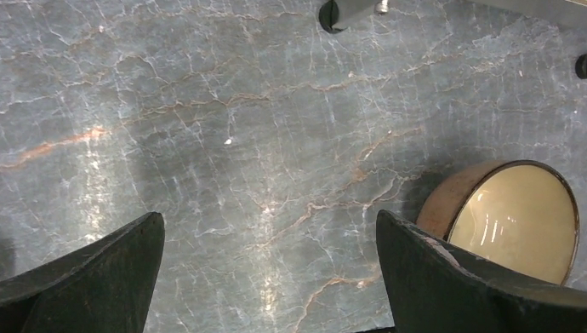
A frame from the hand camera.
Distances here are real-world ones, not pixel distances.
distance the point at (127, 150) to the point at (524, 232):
31.7cm
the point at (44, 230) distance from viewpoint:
22.4cm
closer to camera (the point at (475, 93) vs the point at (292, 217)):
The point at (292, 217)
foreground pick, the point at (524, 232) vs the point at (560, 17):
The point at (560, 17)
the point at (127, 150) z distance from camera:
23.6cm
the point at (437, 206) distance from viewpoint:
26.3cm
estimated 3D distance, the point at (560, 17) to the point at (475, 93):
7.6cm
